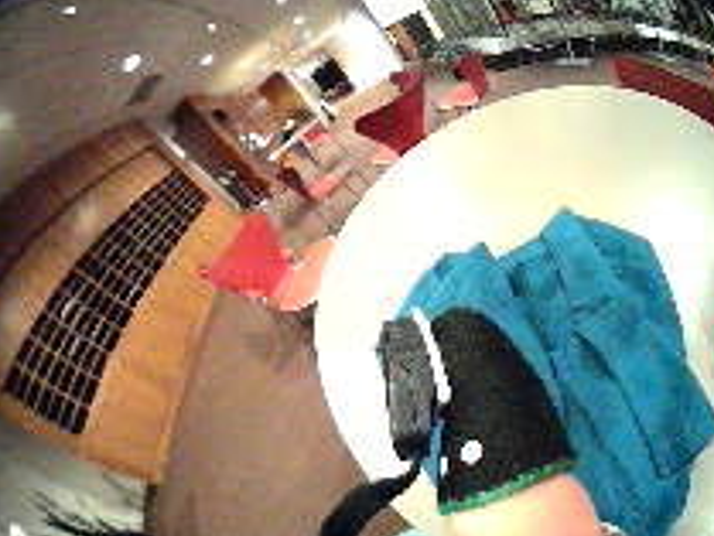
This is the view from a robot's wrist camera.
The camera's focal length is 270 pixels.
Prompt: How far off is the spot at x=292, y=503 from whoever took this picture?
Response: 3.2 feet

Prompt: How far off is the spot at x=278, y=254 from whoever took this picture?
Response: 5.0 feet

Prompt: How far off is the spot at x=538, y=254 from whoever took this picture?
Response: 0.9 feet

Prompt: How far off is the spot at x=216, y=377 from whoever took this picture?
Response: 6.9 feet

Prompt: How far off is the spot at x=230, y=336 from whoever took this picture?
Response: 8.0 feet

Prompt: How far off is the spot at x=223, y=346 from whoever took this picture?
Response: 7.9 feet

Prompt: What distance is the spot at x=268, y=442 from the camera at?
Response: 4.3 feet

